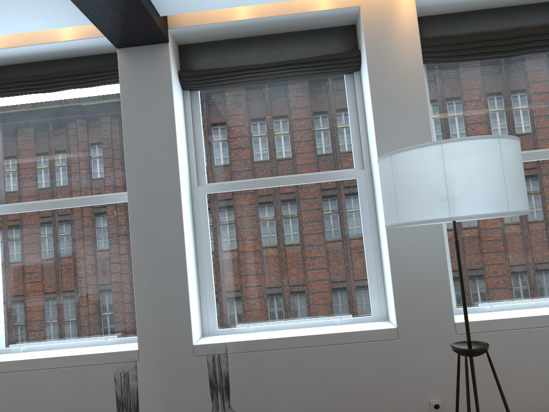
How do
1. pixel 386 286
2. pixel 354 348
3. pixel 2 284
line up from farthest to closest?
pixel 2 284 > pixel 386 286 > pixel 354 348

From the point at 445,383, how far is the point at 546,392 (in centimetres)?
66

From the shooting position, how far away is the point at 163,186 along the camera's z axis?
3.46 m

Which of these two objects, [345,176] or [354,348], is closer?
[354,348]

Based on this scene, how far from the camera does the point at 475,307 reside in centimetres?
359

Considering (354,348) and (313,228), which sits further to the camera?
(313,228)

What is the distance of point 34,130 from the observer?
3.94 meters

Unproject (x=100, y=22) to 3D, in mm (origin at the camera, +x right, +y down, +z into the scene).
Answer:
(-1152, -1213, 3149)

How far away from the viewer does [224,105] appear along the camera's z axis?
3864 mm

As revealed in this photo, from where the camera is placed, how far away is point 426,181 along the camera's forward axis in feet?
7.18

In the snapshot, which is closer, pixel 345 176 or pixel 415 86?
pixel 415 86

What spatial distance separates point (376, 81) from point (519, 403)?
2421 mm

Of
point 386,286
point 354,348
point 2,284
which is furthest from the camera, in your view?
point 2,284

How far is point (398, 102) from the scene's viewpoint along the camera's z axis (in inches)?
134

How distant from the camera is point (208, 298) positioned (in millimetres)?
3710

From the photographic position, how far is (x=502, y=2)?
3628 millimetres

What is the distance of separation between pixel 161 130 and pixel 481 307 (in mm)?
2735

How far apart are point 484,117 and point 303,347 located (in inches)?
89.0

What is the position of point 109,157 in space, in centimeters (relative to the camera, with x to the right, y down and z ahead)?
(-135, -40, 389)

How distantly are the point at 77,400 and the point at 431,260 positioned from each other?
2693 mm

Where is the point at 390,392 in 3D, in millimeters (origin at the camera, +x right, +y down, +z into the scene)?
(794, 1280, 3266)

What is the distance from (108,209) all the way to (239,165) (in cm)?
111

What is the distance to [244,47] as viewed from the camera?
12.5ft
